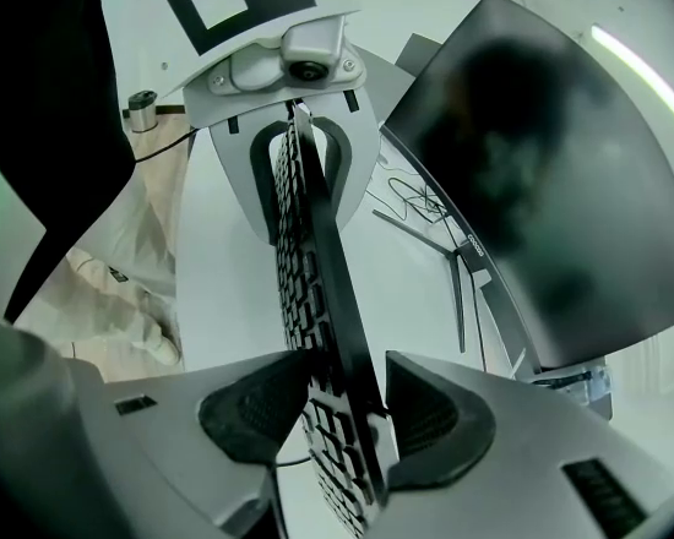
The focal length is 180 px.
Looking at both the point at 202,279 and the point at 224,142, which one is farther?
the point at 202,279

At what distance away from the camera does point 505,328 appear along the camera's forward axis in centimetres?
36.2

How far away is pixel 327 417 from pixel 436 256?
0.39 m

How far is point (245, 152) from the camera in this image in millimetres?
91

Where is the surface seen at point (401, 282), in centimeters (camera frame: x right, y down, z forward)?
(11.0, 2.3, 30.6)

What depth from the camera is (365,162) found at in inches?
4.40

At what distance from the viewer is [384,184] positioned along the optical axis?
17.06 inches

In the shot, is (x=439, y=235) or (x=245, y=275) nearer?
(x=245, y=275)

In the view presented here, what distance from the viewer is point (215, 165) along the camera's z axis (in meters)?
0.24

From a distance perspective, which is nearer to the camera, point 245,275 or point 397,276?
point 245,275

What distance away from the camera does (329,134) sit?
0.10 m

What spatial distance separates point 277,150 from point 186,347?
1.180ft

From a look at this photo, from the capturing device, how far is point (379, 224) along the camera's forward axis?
349mm

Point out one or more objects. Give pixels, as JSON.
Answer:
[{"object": "large dark curved monitor", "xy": [565, 172]}]

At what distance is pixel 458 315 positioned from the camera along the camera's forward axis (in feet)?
1.09

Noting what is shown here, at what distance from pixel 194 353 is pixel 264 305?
8.7cm

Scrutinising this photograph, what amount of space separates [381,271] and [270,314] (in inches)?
7.23

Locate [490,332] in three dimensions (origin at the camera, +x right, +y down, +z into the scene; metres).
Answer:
(0.381, 0.163, 0.366)
